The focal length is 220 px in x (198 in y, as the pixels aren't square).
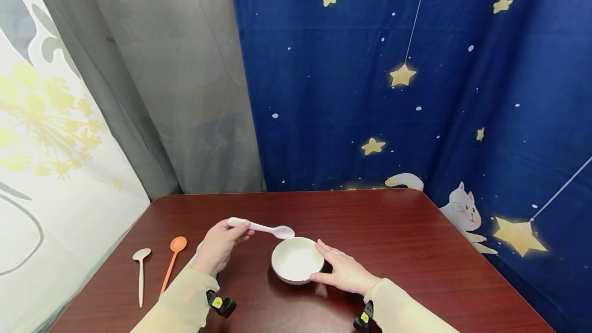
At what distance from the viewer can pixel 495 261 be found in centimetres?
56.0

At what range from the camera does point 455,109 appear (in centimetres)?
66.3

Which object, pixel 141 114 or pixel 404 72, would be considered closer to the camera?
pixel 404 72

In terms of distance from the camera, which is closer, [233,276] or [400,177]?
[233,276]

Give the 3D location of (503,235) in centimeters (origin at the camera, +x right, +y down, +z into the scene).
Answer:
(49.6, 19.0, 53.7)

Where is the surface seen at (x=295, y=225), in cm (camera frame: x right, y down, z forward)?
(-1.8, 20.3, 66.5)

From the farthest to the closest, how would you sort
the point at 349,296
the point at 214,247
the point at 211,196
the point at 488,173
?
the point at 211,196 → the point at 488,173 → the point at 349,296 → the point at 214,247

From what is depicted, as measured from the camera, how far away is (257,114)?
0.638 meters

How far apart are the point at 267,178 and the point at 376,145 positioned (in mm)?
395

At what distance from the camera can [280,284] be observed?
1.669ft

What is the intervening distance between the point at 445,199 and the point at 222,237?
28.58 inches

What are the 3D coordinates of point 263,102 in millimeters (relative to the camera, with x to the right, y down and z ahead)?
(-107, -202, 621)

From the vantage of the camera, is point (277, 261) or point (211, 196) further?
point (211, 196)

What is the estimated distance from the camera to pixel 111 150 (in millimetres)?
608

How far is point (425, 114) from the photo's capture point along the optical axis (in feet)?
2.208

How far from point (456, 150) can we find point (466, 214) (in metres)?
0.213

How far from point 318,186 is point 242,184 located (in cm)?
28.2

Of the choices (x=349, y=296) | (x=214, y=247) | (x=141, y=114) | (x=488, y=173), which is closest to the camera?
(x=214, y=247)

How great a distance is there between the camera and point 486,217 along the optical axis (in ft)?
1.891

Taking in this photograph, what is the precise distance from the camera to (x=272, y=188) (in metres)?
0.823

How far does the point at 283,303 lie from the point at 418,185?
65.6 cm

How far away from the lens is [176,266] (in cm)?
54.5

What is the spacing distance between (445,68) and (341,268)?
628 mm
